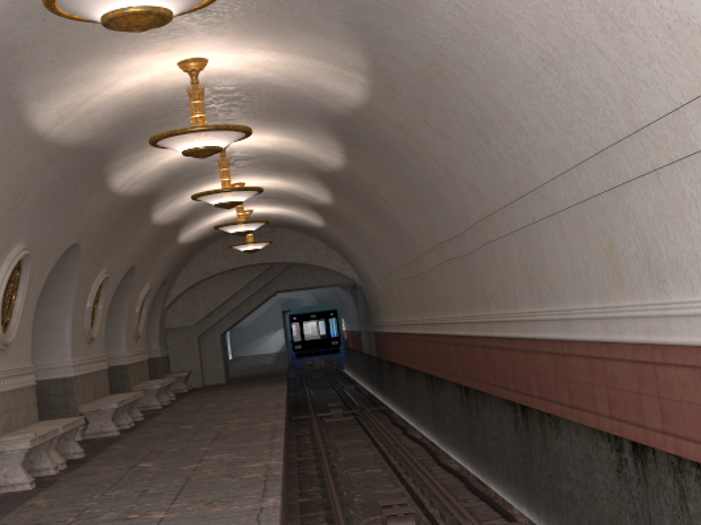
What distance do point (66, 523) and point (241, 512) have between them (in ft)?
4.95

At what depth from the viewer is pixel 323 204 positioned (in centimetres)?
2226

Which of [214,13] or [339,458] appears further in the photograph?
[339,458]

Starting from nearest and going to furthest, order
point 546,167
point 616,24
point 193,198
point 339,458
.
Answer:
point 616,24
point 546,167
point 193,198
point 339,458

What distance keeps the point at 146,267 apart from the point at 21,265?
1039 cm

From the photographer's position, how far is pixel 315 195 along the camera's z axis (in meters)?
21.3

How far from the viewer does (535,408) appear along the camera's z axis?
1117 cm

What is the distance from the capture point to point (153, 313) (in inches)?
1163

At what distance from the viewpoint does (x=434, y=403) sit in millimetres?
20273

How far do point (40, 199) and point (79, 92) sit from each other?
2484mm

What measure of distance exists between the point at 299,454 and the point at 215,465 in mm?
9666

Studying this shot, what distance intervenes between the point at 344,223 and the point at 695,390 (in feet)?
54.8

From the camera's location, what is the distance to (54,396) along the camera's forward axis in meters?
17.6

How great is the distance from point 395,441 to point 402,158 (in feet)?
26.3

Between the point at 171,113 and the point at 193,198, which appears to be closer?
the point at 171,113

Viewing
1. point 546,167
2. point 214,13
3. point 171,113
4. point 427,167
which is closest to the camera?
point 546,167

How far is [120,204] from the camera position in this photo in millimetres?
17161

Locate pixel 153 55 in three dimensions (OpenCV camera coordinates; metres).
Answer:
(-1.83, -1.92, 10.78)

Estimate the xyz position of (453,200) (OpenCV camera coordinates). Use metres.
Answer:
(1.11, -0.67, 12.63)

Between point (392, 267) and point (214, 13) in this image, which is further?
point (392, 267)

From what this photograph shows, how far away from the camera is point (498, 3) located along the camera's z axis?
23.1ft

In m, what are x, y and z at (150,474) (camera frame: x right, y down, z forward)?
(-2.05, 2.17, 11.91)

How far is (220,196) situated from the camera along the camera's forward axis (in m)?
15.8
